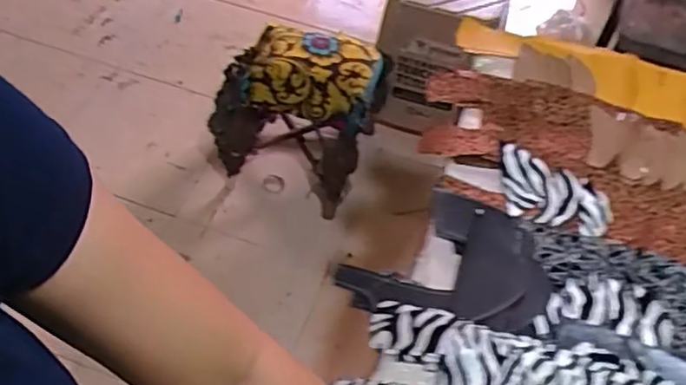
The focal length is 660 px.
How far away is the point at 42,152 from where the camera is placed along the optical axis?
291 mm

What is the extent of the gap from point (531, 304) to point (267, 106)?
0.925 m

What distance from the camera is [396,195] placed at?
1.742 metres

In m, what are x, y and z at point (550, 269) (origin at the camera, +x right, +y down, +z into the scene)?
(0.219, 0.081, 0.701)

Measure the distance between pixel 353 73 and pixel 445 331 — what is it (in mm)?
939

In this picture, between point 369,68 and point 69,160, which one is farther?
point 369,68

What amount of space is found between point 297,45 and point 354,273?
915 millimetres

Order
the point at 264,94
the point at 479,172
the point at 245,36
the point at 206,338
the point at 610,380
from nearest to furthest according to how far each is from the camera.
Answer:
the point at 206,338, the point at 610,380, the point at 479,172, the point at 264,94, the point at 245,36

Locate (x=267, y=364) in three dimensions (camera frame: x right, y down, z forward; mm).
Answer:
(-44, 101, 389)

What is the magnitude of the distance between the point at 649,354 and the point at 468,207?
9.30 inches

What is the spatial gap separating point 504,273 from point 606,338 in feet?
0.377

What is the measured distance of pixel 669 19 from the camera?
3.304 ft

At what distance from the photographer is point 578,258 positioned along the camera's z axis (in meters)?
0.708

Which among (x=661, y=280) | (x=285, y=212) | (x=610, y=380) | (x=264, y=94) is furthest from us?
(x=285, y=212)

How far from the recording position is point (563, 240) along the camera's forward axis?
724mm

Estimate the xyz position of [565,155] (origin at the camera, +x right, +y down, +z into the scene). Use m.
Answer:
(0.276, -0.046, 0.822)

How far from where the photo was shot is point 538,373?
24.21 inches

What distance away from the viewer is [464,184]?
780 mm

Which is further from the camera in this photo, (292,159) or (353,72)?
(292,159)

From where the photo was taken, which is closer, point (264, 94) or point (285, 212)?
point (264, 94)

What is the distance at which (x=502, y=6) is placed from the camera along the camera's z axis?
5.487 ft

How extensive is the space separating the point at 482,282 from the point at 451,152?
0.191 m

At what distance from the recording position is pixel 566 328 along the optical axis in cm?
65.5
